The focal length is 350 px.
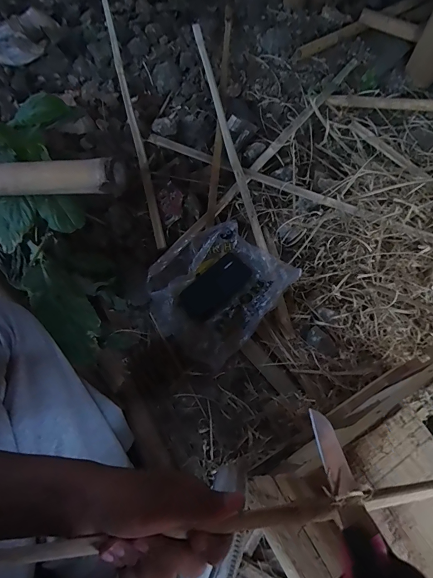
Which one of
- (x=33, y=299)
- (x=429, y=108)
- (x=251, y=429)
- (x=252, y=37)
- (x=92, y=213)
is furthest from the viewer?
(x=252, y=37)

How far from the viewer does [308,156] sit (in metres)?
0.963

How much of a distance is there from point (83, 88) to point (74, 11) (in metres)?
0.427

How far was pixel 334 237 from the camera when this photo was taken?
2.771ft

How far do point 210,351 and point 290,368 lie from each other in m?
0.161

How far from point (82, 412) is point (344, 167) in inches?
34.13

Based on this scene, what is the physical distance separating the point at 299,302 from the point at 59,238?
514 mm

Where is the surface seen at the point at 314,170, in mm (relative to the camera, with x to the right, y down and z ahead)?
(263, -318, 937)

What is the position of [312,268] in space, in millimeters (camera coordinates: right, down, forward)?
(228, -50, 830)

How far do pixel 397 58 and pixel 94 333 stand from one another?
124.9cm

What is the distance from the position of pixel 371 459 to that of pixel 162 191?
2.421ft

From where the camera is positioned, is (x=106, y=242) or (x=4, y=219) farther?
(x=106, y=242)

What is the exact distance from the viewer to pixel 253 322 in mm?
722

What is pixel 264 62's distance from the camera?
1.090 meters

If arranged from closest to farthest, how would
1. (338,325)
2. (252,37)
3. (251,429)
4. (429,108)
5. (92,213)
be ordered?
(251,429)
(338,325)
(92,213)
(429,108)
(252,37)

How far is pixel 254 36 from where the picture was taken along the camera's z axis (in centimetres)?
112.5

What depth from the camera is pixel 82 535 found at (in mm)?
272

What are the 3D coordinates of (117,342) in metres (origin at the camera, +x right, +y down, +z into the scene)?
(-0.184, 0.099, 0.647)

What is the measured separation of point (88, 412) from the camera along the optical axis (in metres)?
0.507

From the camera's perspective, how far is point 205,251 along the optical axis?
0.772 metres

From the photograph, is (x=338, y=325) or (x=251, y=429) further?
(x=338, y=325)

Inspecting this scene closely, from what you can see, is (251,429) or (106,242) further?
(106,242)

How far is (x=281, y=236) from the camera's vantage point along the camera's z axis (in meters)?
0.864
